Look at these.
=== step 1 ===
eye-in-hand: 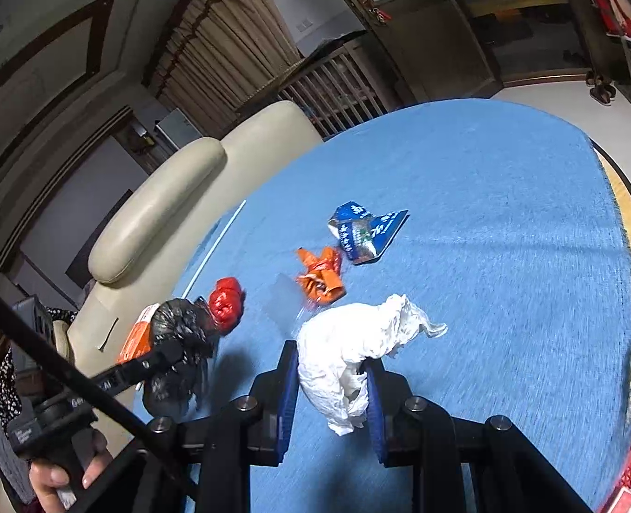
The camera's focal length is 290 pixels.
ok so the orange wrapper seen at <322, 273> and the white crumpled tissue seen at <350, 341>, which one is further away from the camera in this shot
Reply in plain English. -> The orange wrapper.
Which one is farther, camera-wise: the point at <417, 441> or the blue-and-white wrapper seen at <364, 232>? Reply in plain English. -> The blue-and-white wrapper seen at <364, 232> is further away.
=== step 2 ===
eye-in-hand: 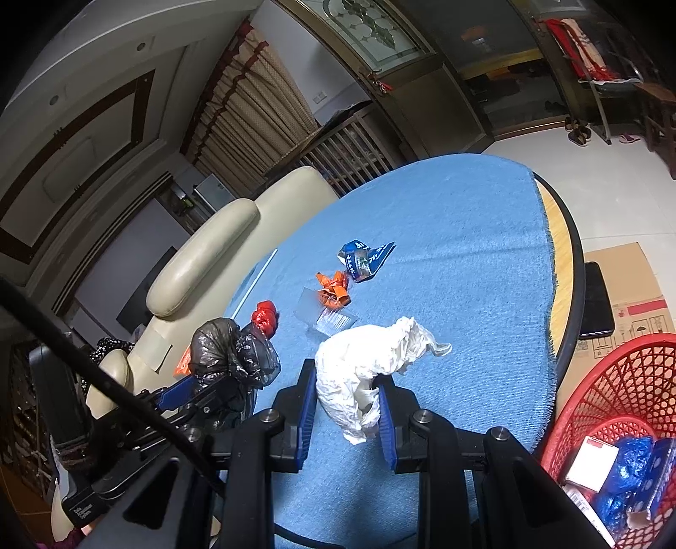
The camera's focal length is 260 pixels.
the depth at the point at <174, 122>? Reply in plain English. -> Roughly 273.5 centimetres from the viewpoint.
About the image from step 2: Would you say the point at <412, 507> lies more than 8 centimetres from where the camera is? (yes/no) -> Yes.
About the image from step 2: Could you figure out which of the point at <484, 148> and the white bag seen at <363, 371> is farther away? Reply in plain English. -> It would be the point at <484, 148>.
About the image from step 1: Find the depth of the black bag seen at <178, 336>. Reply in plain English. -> I'd estimate 20.3 centimetres.
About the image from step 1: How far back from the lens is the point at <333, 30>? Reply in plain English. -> It's 203.9 centimetres away.
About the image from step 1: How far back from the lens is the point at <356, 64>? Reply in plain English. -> The point at <356, 64> sits about 167.3 centimetres away.
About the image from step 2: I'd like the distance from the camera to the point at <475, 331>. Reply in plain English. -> About 21.2 centimetres.
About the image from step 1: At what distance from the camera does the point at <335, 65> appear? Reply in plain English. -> Around 174.3 centimetres.
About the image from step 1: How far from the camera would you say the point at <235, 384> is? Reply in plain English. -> The point at <235, 384> sits about 29.8 centimetres away.
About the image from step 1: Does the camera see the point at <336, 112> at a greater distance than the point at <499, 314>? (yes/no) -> Yes.
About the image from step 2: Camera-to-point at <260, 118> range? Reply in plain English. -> The point at <260, 118> sits about 261.1 centimetres away.
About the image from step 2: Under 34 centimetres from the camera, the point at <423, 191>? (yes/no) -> No.
